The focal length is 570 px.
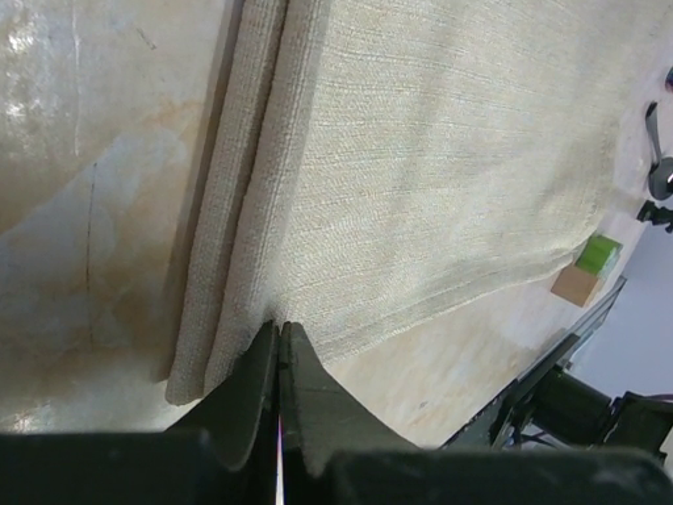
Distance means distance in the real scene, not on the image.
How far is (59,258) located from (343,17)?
0.241ft

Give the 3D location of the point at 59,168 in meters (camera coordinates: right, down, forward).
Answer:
(-0.043, -0.013, 0.084)

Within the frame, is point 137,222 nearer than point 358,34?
Yes

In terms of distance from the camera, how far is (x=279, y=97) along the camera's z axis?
111mm

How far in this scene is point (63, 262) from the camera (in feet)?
0.30

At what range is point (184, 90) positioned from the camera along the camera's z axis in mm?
97

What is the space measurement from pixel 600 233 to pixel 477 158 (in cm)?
34.5

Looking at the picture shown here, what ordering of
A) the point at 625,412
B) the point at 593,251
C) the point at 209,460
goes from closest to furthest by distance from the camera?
the point at 209,460 → the point at 593,251 → the point at 625,412

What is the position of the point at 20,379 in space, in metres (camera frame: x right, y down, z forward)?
(-0.057, 0.023, 0.096)

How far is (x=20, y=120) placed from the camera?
76 mm

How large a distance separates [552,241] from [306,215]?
23.8cm

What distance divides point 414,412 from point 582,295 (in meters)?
0.19

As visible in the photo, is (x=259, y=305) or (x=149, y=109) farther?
(x=259, y=305)

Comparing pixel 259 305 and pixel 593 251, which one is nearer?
pixel 259 305

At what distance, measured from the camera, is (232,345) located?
129 millimetres

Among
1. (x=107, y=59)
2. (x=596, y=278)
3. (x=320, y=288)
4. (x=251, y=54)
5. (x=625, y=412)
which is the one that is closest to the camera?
(x=107, y=59)

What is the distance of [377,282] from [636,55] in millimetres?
218

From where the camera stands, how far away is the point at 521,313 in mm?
407

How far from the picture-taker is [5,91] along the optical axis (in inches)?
2.87

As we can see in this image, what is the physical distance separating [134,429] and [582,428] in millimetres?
518

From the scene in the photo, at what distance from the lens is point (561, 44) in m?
0.22

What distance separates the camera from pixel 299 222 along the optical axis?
136mm

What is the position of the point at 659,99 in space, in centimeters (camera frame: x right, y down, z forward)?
(22.6, -10.8, 42.4)
